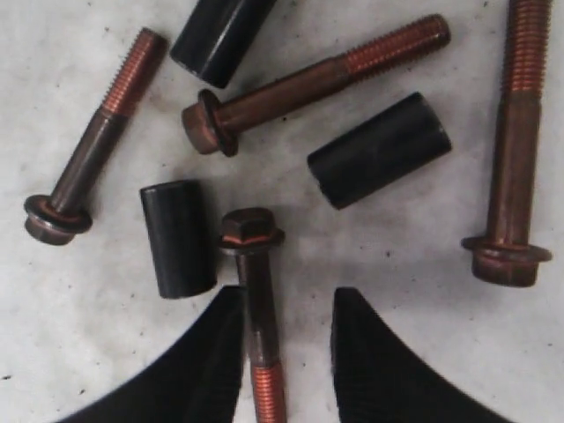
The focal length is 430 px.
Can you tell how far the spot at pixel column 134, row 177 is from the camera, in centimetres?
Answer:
14.4 centimetres
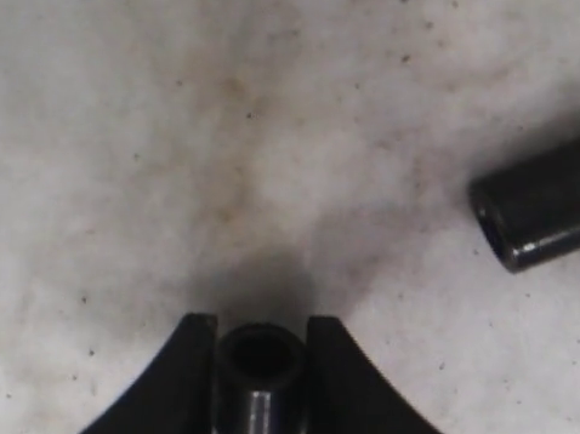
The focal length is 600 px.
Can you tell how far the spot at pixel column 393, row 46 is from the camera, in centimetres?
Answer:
10.2 centimetres
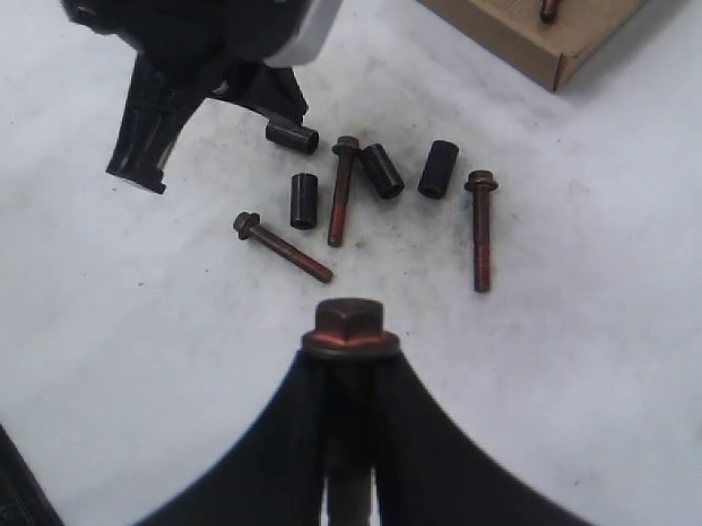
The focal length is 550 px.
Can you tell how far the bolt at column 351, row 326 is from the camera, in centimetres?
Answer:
10.7 centimetres
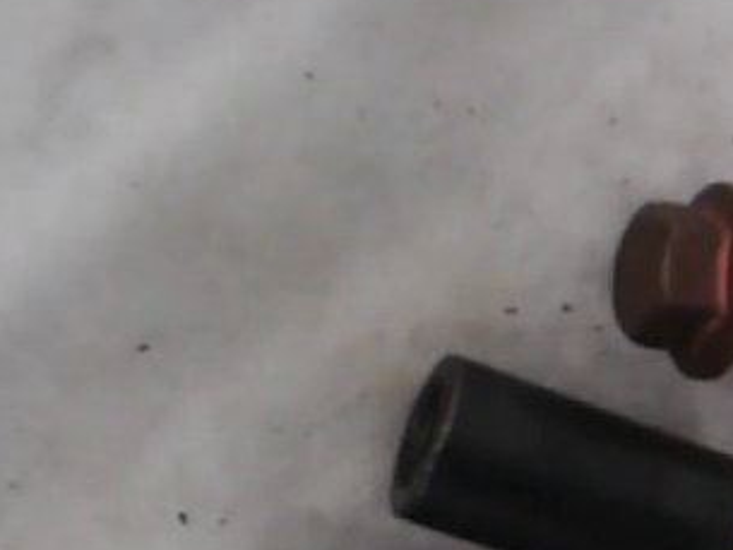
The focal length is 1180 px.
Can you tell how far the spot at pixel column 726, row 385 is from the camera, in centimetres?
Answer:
13.0 centimetres
